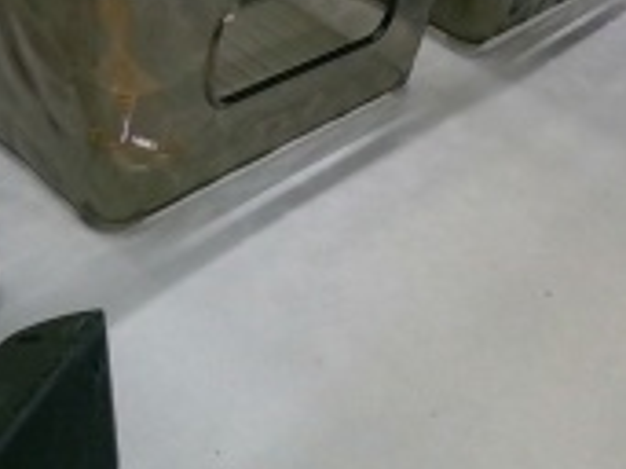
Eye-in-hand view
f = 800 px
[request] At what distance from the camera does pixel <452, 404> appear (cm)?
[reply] Approx. 20.7 cm.
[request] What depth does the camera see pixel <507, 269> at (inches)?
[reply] Approx. 9.9 in.
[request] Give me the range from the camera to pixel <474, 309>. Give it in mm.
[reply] Approx. 236 mm.
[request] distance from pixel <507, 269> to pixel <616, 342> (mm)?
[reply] Approx. 40 mm.
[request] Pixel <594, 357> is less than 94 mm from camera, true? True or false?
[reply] False.
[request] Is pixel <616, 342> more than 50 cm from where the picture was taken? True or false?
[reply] False.
